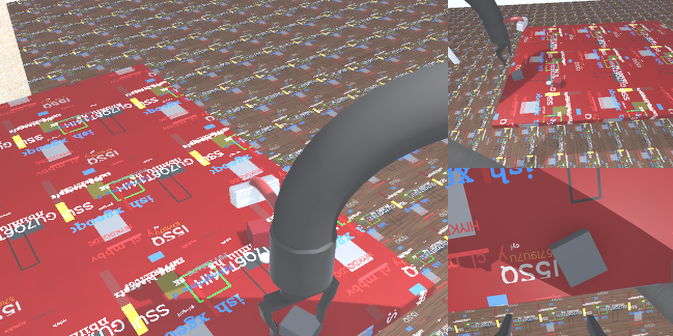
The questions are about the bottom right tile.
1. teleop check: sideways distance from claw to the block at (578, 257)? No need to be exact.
Approximately 31 millimetres to the right.
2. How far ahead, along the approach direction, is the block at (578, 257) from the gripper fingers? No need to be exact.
47 millimetres from the fingertips.
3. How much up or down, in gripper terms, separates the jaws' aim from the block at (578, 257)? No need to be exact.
42 millimetres up in the tool frame.
